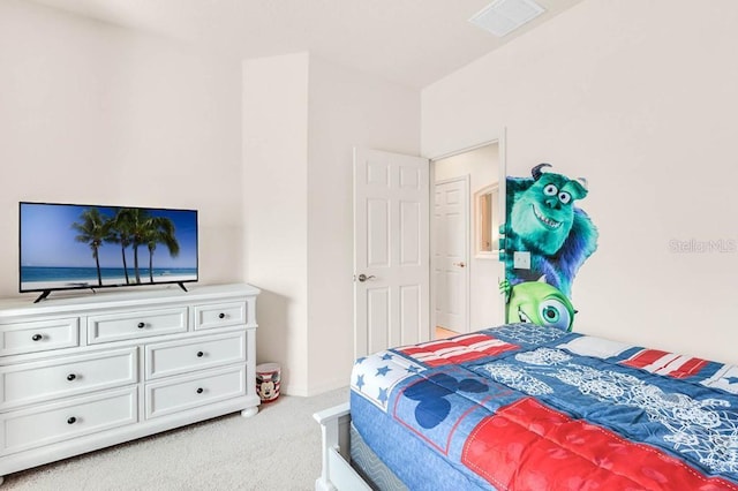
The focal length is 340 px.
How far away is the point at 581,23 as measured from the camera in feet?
7.16

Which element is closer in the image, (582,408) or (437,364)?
(582,408)

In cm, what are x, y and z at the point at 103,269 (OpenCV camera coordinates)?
(-170, 15, 219)

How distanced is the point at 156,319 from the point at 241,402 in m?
0.80

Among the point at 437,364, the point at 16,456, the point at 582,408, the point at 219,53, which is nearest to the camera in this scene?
the point at 582,408

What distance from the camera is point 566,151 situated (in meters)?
2.27

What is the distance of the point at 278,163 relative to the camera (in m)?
2.83

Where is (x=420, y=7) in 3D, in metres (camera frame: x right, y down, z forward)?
(0.33, -1.54, 2.22)

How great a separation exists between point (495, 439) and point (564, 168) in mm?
1967

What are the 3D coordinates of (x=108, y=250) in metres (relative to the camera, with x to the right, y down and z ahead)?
(-1.67, 0.03, 2.21)

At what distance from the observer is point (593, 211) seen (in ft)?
7.04

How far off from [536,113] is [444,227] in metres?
2.36

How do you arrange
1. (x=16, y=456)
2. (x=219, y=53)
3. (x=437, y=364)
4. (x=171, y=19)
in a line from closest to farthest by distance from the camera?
(x=437, y=364), (x=16, y=456), (x=171, y=19), (x=219, y=53)

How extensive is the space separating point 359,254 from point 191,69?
6.49 ft

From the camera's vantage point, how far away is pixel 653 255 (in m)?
1.90

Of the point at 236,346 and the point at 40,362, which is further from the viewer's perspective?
the point at 236,346

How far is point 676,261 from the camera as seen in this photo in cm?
181

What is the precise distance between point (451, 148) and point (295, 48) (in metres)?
1.54

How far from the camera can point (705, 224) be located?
1.72 meters

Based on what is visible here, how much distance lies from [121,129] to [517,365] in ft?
9.52

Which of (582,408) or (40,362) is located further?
(40,362)

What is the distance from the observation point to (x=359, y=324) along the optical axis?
2.97m

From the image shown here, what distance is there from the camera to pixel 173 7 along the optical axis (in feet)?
7.30
